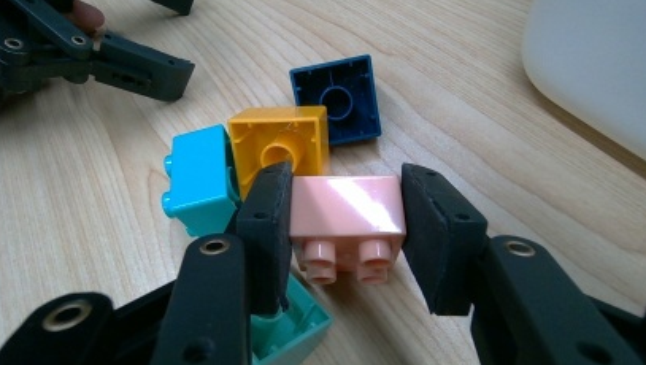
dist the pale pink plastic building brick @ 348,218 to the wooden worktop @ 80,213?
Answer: Around 12.9 centimeters, point to point.
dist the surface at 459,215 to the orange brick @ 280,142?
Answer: Around 6.6 centimeters, point to point.
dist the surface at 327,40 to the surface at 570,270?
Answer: Around 15.3 centimeters, point to point.
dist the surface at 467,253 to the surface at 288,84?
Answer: Around 13.0 centimeters, point to point.
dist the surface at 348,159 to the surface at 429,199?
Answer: Around 6.6 centimeters, point to point.
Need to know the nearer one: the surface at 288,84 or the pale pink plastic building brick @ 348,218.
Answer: The pale pink plastic building brick @ 348,218, by the look of it.
